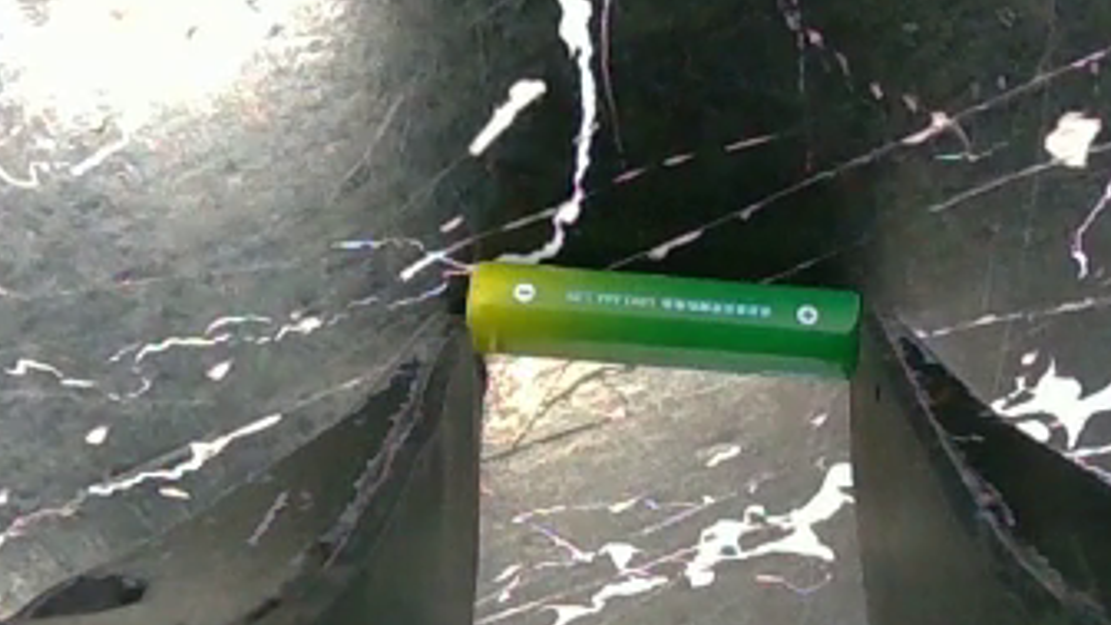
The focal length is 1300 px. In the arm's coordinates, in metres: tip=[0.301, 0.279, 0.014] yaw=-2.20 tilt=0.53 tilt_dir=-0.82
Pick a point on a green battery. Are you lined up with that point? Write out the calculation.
Green battery: at (540, 312)
Where the gripper would land: (688, 348)
Offset right in the image ≈ -0.016 m
Offset up in the image ≈ 0.008 m
Image right, in the arm's axes = (cos(yaw), sin(yaw)) = (cos(-2.20), sin(-2.20)) = (-0.589, -0.808)
Image up, in the arm's axes = (-sin(yaw), cos(yaw)) = (0.808, -0.589)
Move = offset right × image right + offset up × image up = -0.016 × (-0.589, -0.808) + 0.008 × (0.808, -0.589) = (0.016, 0.008) m
Target = tip + move = (0.301, 0.279) + (0.016, 0.008) = (0.317, 0.287) m
Distance to move = √(0.016² + 0.008²) = 0.018 m
Lined up (within 0.02 m)? 0.018 < 0.02, so yes
